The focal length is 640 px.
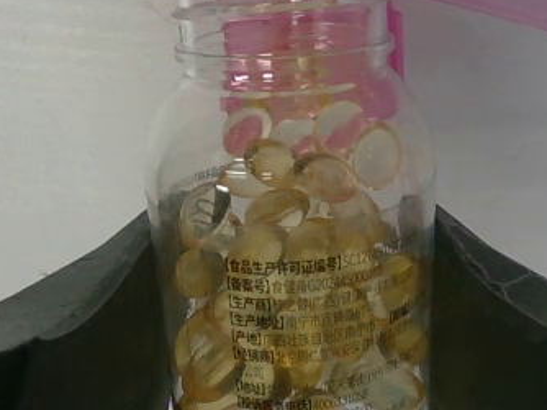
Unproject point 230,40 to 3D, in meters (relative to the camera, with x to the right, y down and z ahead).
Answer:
(-0.007, -0.027, 0.102)

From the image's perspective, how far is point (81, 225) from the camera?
20.9cm

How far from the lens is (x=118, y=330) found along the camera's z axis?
95 millimetres

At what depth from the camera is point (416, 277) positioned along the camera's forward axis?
0.373 feet

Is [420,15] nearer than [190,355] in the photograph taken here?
No

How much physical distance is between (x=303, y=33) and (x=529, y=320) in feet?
0.178

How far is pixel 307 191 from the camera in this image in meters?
0.101

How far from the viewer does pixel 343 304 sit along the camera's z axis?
0.342ft

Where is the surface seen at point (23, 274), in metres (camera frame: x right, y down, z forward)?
(-0.086, 0.023, 0.228)

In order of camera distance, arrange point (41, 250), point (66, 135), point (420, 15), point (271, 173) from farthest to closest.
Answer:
point (41, 250)
point (66, 135)
point (420, 15)
point (271, 173)

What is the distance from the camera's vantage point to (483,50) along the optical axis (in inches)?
6.16

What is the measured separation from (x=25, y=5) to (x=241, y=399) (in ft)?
0.349

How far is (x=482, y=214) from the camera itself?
0.199m

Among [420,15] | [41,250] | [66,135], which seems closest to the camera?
[420,15]

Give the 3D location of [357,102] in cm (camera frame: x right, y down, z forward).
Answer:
(1.4, -1.7, 10.4)

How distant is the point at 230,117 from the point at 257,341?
0.118 feet

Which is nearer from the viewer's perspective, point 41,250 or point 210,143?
point 210,143

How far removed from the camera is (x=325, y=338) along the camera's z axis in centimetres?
10.4

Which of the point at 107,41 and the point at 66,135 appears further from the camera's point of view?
the point at 66,135

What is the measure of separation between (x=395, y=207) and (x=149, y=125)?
3.65 inches

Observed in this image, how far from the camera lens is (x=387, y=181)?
10.5cm

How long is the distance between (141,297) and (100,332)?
0.019 m
